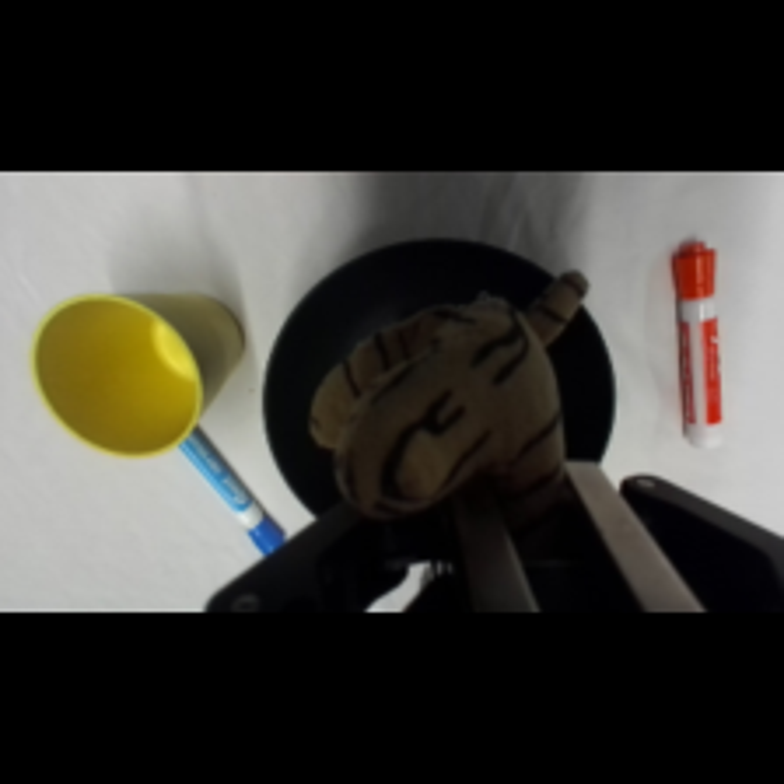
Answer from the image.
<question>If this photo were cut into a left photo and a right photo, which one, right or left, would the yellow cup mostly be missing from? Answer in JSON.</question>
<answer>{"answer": "right"}</answer>
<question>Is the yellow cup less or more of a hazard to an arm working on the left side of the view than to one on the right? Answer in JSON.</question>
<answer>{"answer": "more"}</answer>
